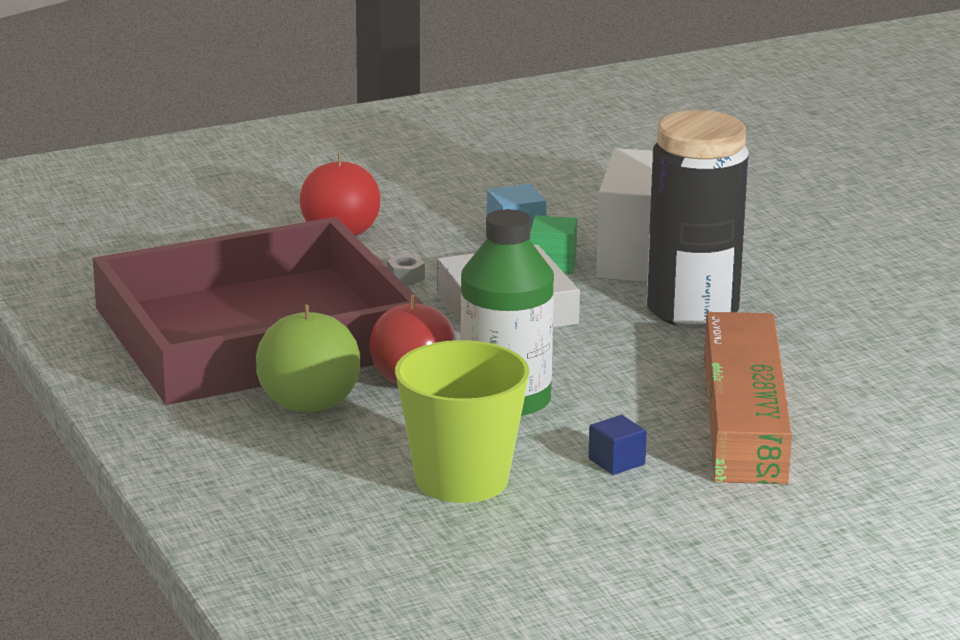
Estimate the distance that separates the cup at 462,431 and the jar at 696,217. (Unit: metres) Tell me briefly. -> It comes to 0.31 metres.
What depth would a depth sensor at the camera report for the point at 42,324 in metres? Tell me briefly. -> Maybe 1.78 metres.
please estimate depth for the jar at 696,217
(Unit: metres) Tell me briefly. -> Roughly 1.74 metres.
